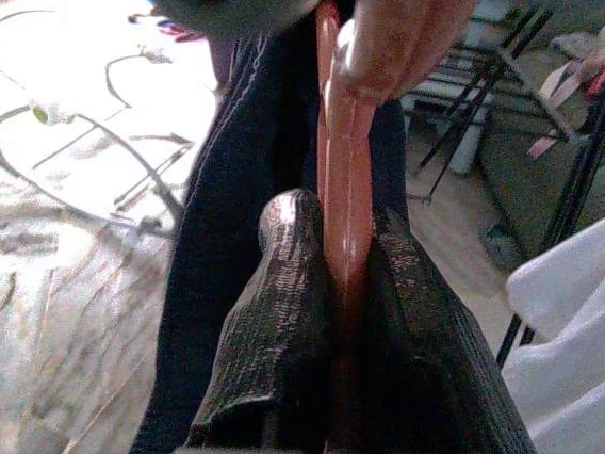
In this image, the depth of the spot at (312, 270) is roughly 66 mm.
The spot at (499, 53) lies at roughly 943 mm from the camera.
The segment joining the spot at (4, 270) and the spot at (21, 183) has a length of 290 mm.
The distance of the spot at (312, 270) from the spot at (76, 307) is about 991 mm.
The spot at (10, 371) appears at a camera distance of 810 mm.
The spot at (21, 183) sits 1132 mm from the camera.
